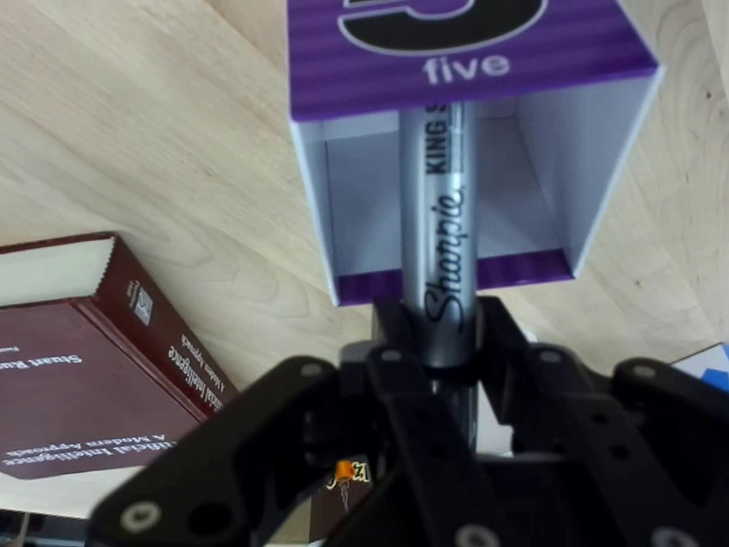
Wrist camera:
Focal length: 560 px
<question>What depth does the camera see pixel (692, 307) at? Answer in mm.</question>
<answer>About 387 mm</answer>
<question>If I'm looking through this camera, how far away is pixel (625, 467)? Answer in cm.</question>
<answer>About 8.7 cm</answer>
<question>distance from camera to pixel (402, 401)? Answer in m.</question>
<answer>About 0.103 m</answer>
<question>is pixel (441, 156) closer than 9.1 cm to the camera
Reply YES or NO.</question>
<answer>NO</answer>
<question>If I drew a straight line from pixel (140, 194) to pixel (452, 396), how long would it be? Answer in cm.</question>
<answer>About 16.9 cm</answer>
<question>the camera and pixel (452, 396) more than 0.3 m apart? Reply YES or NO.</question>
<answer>NO</answer>
